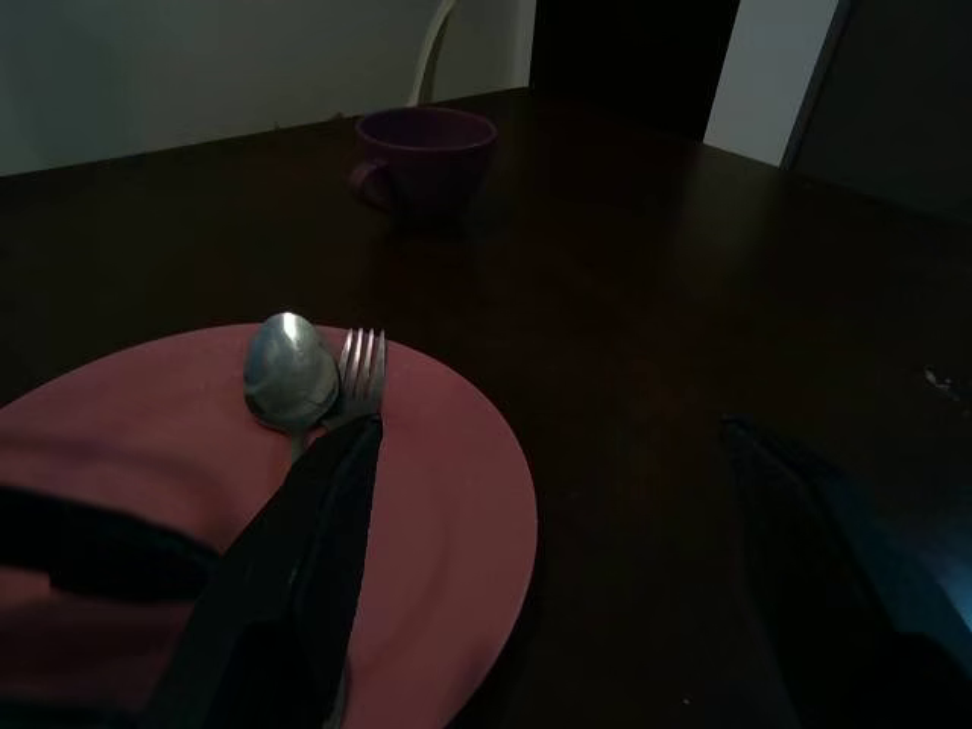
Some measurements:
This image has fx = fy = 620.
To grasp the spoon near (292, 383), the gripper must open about 3.9 cm.
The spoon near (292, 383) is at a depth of 24.3 cm.
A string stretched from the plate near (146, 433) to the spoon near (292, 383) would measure 6.0 cm.
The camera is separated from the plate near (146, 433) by 24.1 cm.
